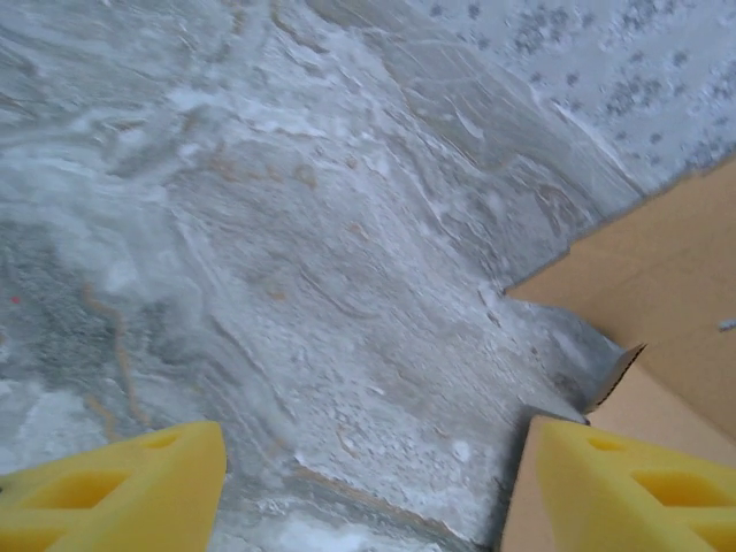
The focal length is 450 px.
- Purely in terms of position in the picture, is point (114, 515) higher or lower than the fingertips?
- Point (114, 515) is lower in the picture.
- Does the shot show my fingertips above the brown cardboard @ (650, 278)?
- No.
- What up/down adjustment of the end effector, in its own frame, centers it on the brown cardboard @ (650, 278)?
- Go 0.026 m down.
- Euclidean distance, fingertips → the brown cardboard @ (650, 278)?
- Distance is 0.194 m.
